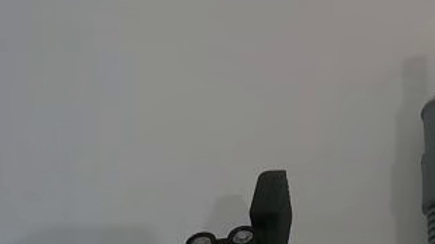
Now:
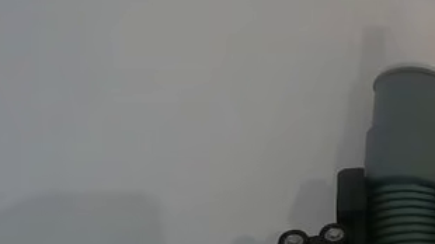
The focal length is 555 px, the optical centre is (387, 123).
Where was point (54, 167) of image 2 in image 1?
[109, 194]
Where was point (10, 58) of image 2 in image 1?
[68, 95]
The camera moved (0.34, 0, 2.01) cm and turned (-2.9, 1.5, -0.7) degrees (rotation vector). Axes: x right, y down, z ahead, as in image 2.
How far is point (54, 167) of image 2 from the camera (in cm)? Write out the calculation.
Match in image 1: (109, 194)
Lens distortion: too large to triangulate
Depth by eye ~ 20.1 cm
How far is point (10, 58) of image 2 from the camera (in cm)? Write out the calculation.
Match in image 1: (68, 95)
Lens distortion: too large to triangulate
Depth by eye ~ 22.4 cm
